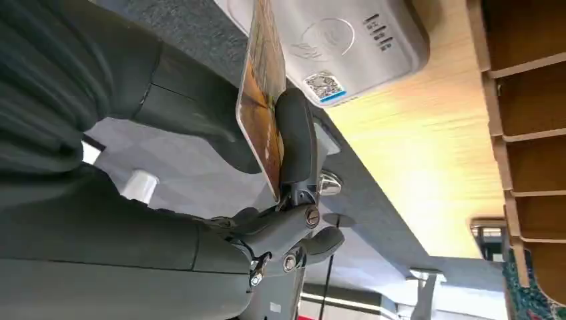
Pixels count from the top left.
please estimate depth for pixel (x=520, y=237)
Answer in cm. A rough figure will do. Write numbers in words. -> Thirteen centimetres.
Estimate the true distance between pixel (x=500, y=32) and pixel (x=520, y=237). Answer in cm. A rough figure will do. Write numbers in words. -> Nine centimetres.
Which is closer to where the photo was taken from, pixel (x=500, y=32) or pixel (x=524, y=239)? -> Pixel (x=500, y=32).
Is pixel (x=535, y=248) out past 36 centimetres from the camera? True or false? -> False.
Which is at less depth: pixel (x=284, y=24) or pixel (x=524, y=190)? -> Pixel (x=524, y=190).
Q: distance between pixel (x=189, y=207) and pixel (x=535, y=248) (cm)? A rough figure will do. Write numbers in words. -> Three hundred thirty centimetres.
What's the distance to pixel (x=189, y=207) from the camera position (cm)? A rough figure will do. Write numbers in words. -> Three hundred twenty centimetres.
